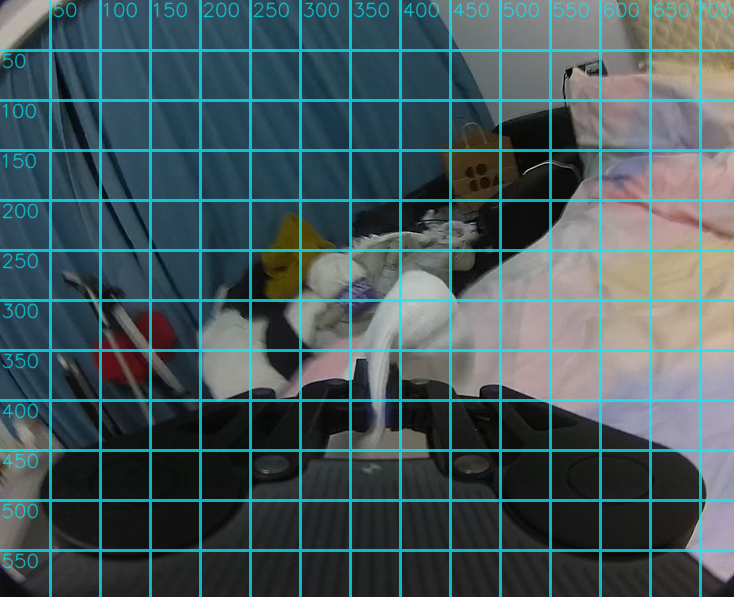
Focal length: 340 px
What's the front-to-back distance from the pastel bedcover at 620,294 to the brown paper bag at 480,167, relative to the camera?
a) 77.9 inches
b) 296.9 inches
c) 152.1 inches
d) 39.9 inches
d)
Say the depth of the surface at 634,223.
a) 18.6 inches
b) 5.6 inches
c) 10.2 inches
a)
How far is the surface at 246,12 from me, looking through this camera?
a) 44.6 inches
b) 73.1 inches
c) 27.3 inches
a)
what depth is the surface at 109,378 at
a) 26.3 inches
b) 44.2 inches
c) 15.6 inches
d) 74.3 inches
b)
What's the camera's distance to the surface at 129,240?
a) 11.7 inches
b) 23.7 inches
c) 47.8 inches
c)
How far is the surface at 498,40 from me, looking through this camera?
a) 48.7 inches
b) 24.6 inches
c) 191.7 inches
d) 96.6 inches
a)
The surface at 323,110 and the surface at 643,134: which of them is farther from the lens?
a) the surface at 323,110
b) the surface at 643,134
a)
